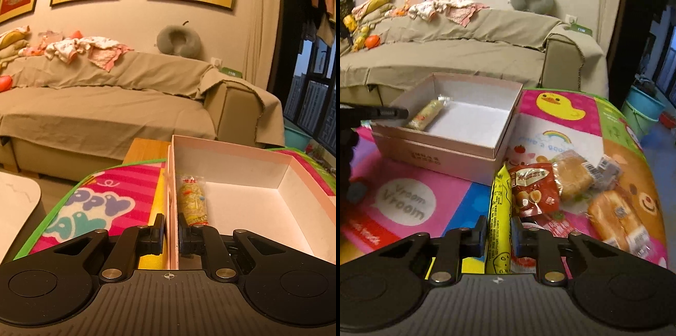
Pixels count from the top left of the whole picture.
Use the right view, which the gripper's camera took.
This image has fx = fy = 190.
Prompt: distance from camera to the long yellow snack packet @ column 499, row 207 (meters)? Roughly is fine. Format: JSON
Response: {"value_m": 0.14}

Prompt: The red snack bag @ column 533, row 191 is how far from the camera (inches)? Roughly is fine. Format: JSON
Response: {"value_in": 9}

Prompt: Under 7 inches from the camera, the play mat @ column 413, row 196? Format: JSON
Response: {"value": false}

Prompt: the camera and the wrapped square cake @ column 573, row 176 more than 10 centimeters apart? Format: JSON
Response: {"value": true}

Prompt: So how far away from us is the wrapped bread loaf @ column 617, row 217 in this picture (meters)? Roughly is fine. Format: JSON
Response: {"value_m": 0.20}

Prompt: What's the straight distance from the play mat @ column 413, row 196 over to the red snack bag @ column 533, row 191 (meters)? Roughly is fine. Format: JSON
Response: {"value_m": 0.15}

